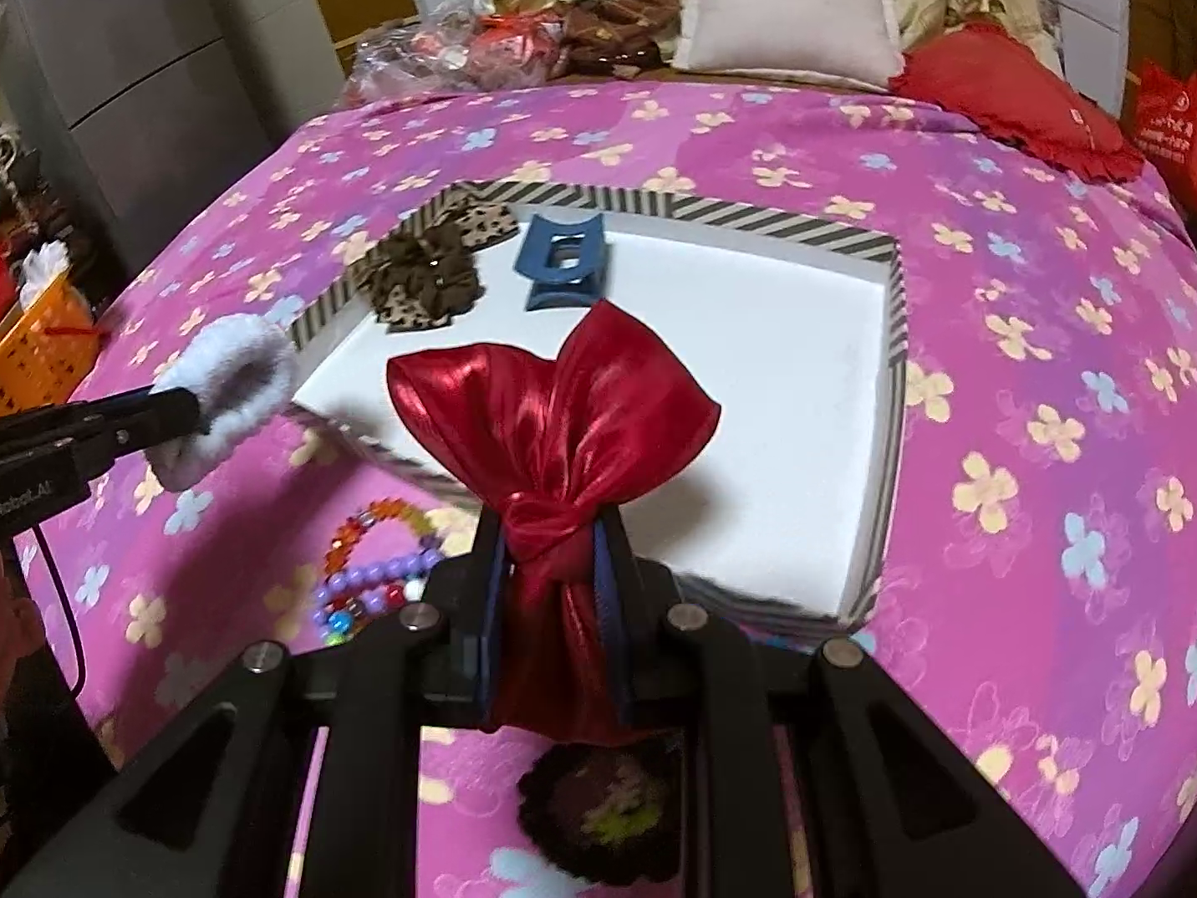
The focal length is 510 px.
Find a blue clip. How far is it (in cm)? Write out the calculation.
Position in the image: (582, 253)
Opposite edges: (515, 263), (604, 262)
Size in pixels = √((604 - 515)² + (263 - 262)²) = 89 px
Physical size ≈ 5.2 cm
Depth = focal length · physical size / size in pixels = 510 · 5.2 / 89 = 29.8 cm
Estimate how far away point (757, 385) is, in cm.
23.4
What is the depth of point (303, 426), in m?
0.287
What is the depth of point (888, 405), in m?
0.186
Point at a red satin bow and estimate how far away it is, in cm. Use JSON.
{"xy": [582, 431], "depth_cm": 11.8}
